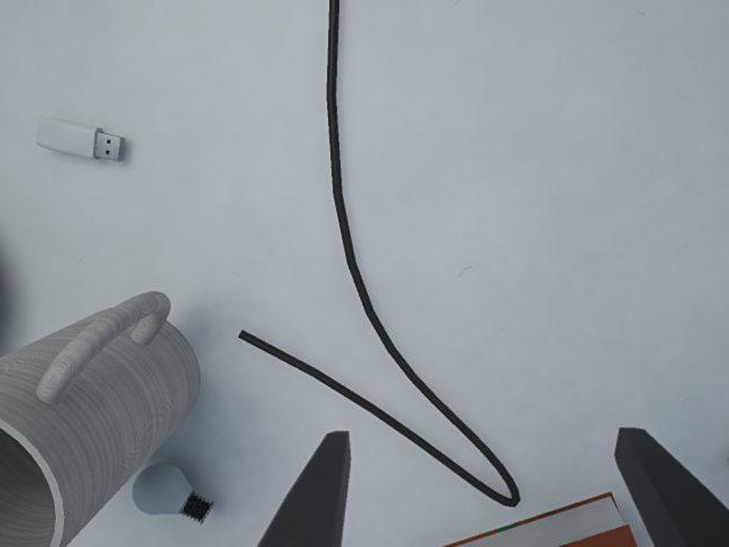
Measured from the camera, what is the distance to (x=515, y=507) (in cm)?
30.3

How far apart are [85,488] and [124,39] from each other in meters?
0.205

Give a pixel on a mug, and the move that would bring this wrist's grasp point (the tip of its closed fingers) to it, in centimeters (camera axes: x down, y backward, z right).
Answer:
(55, 427), offset (2.0, -9.1, -13.6)

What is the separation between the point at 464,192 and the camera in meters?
0.269

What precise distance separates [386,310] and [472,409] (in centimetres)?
7.3

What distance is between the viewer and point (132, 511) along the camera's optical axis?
1.091 ft

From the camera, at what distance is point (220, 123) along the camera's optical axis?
27.7 cm

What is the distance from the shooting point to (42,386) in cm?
20.6

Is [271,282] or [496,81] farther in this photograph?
[271,282]

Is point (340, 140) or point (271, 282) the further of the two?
point (271, 282)

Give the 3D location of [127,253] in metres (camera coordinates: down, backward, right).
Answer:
(-0.011, -0.298, -0.125)

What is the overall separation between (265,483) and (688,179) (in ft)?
0.919

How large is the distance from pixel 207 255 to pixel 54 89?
0.362 ft

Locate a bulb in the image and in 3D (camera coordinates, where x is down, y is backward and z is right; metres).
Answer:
[168,494], at (0.118, -0.300, -0.105)

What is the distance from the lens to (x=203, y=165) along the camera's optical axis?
0.283 m

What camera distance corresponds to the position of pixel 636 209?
26.0cm

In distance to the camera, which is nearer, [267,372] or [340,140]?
[340,140]

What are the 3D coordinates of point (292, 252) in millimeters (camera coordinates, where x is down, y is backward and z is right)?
(-11, -287, -37)

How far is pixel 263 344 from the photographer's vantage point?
0.295 m
